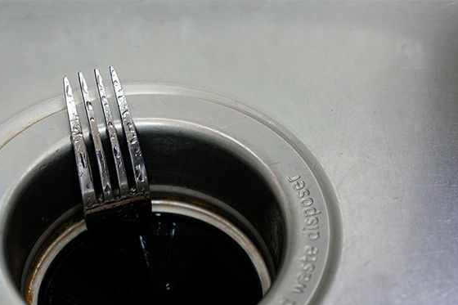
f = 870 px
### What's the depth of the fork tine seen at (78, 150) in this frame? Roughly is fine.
29 centimetres

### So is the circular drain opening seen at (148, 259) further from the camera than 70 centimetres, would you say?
no

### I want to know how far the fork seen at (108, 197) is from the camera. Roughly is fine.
30 centimetres

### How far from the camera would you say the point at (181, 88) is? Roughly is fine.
32 centimetres

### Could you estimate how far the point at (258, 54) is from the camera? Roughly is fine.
33 centimetres

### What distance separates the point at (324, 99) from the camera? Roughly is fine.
32 centimetres

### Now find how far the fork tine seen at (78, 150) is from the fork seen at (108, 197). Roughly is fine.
2 centimetres

